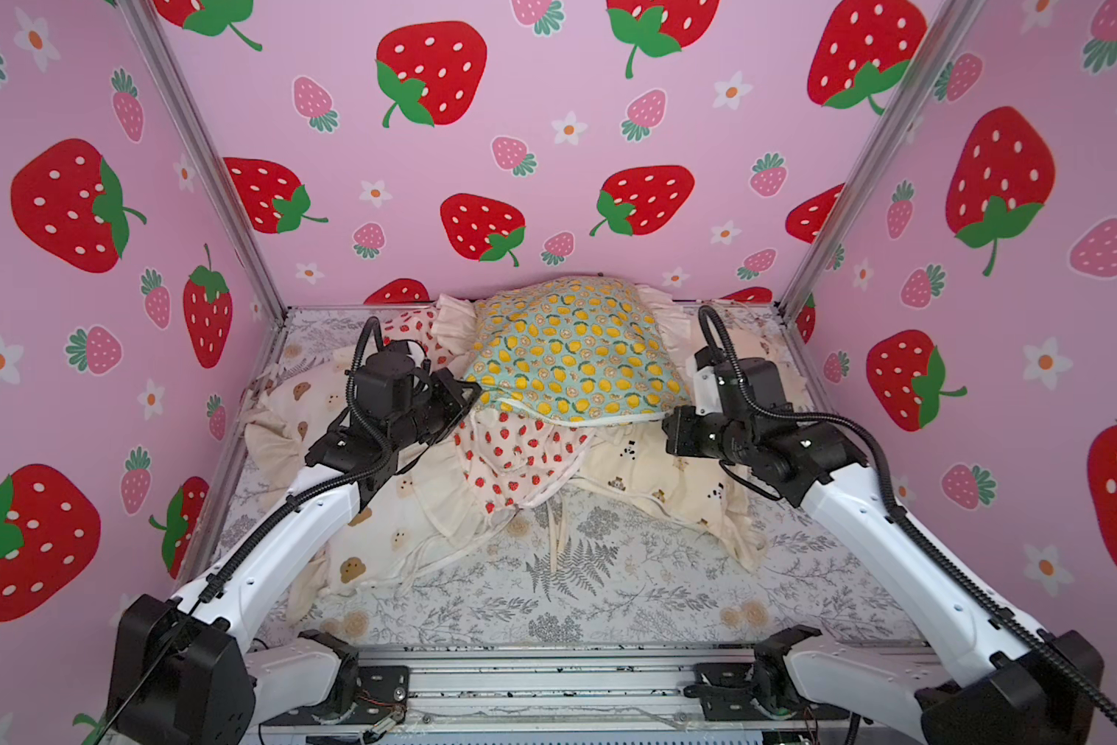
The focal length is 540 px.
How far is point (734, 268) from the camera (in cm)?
121.4
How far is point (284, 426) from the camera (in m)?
1.006
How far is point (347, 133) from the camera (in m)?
0.963
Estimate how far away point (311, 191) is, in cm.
106.0
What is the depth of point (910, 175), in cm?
91.9
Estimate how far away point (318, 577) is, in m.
0.817
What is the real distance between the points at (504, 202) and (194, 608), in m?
0.867
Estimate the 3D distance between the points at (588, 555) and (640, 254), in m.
0.648
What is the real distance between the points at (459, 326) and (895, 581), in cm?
71.3
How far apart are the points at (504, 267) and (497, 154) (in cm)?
26.5
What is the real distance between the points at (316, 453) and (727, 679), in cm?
65.2
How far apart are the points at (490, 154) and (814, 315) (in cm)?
79.8
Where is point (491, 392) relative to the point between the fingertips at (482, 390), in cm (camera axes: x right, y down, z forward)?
1.3, 0.3, 0.1
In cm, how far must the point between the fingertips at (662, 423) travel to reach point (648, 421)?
2.0
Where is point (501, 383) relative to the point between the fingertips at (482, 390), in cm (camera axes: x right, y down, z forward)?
2.8, -0.9, 1.0
